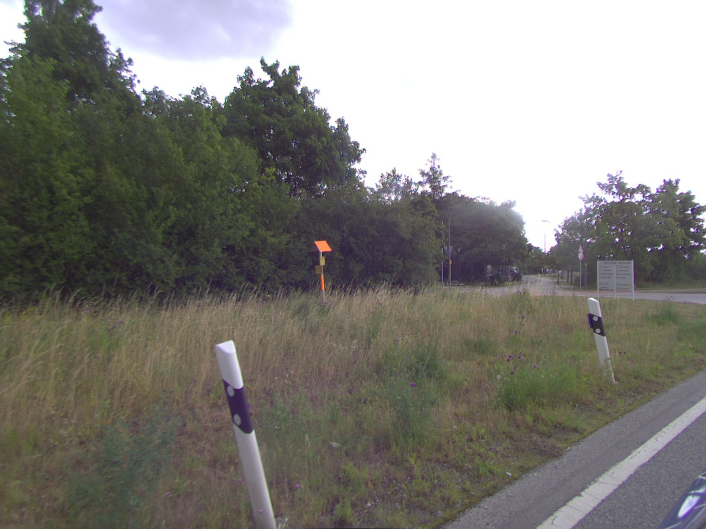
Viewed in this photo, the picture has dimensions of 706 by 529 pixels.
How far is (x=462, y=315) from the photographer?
9955mm

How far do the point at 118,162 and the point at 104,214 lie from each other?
245 cm

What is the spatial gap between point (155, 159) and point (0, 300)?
4.71 meters

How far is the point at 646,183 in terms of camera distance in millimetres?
35548

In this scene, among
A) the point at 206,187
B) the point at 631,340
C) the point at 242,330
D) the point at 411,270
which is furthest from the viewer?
the point at 411,270

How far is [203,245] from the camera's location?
12626mm

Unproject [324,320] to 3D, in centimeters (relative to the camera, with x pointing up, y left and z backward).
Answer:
(-102, 54, -825)

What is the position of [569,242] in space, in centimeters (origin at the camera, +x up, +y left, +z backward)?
(211, -2162, -4337)

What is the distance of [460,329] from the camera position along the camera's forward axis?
9.11 m

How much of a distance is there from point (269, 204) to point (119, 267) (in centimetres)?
474

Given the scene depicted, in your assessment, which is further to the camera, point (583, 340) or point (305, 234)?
point (305, 234)

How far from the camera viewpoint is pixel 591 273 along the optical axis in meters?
40.4

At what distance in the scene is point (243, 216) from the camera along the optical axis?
39.4ft

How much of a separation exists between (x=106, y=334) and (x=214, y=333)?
5.54ft

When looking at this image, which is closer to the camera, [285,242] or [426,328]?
[426,328]

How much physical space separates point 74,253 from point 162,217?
2133 mm

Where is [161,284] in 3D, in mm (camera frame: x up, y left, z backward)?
(-513, 5029, -11597)

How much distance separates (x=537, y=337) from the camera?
28.6 ft

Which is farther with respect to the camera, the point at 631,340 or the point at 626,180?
the point at 626,180

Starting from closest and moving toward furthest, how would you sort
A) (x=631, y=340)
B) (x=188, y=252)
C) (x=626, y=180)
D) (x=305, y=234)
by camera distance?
(x=631, y=340), (x=188, y=252), (x=305, y=234), (x=626, y=180)

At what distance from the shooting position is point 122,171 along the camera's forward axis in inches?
488

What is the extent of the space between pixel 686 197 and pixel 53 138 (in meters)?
42.8

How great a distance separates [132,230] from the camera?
36.8ft
